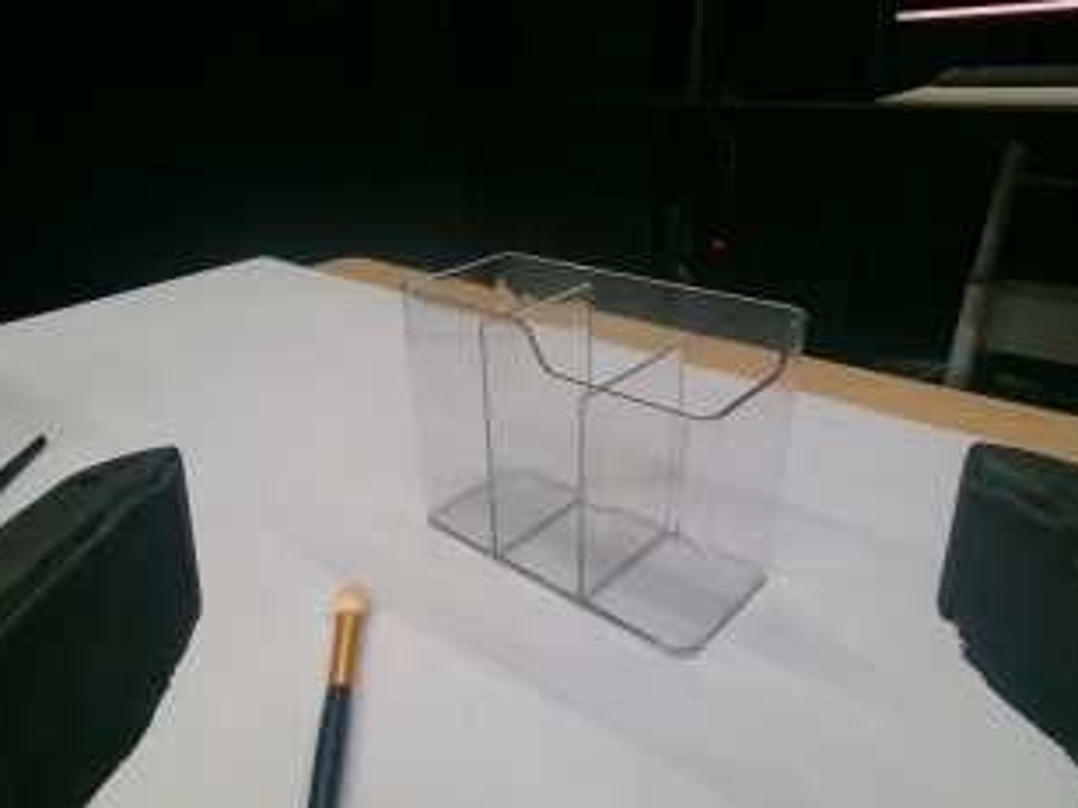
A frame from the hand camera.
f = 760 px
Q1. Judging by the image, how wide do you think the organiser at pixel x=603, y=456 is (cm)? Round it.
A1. Somewhere near 13 centimetres.

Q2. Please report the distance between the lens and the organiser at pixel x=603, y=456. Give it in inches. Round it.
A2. 9 inches.

